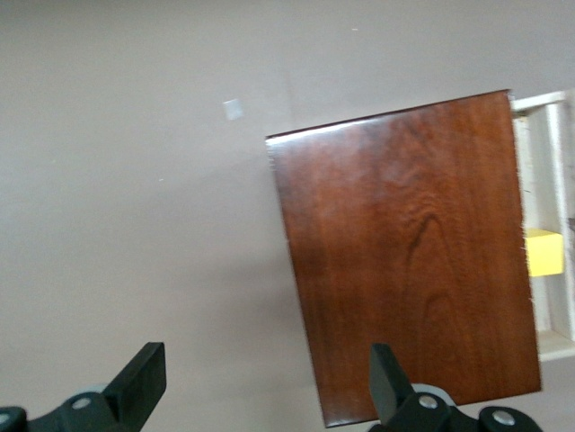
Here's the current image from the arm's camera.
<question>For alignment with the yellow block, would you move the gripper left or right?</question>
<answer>right</answer>
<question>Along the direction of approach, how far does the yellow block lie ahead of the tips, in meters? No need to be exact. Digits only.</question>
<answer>0.26</answer>
